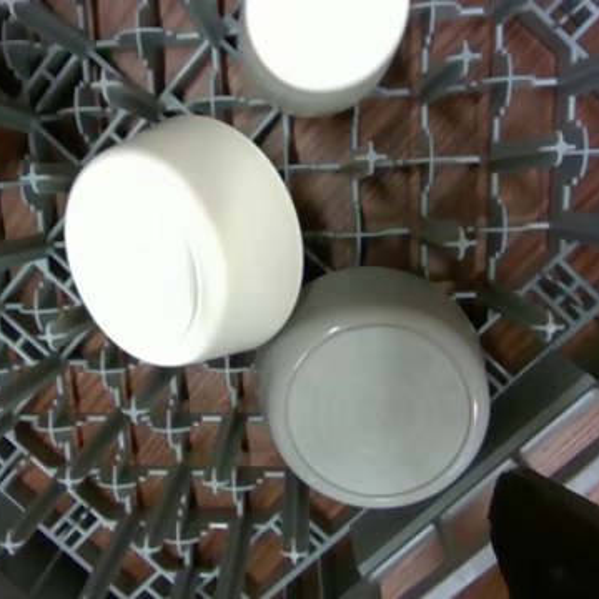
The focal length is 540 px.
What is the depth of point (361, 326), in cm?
23.5
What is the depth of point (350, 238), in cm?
31.0
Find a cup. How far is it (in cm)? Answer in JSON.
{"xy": [373, 396], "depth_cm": 24.1}
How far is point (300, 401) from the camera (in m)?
0.246
